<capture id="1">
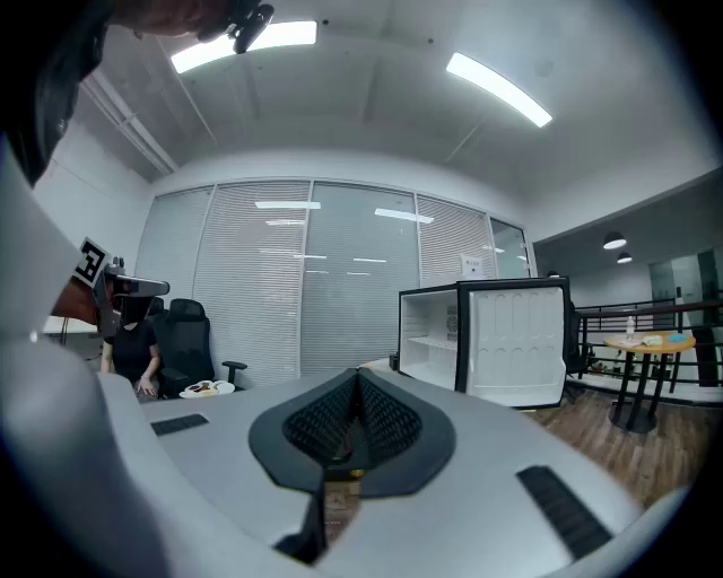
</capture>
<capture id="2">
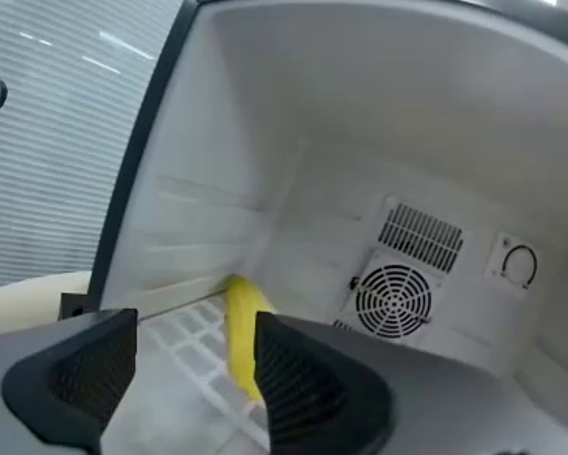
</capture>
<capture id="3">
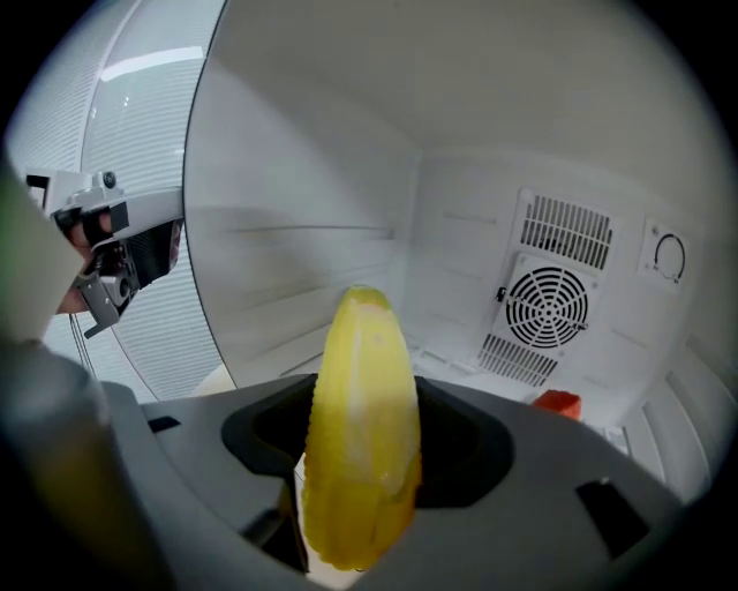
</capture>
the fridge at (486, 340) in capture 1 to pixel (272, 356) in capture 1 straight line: 1483 millimetres
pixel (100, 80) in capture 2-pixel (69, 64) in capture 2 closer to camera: pixel (69, 64) in capture 2
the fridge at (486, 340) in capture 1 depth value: 487 millimetres
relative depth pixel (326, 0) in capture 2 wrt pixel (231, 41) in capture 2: -34 millimetres
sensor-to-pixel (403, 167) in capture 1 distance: 1735 millimetres
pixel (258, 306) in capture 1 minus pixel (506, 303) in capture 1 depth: 852 millimetres
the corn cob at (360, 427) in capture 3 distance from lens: 63 millimetres
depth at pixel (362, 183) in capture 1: 1591 millimetres
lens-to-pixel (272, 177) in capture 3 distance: 86 millimetres
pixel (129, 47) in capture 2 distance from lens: 438 millimetres
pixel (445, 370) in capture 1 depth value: 793 millimetres
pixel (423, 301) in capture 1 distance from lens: 975 millimetres
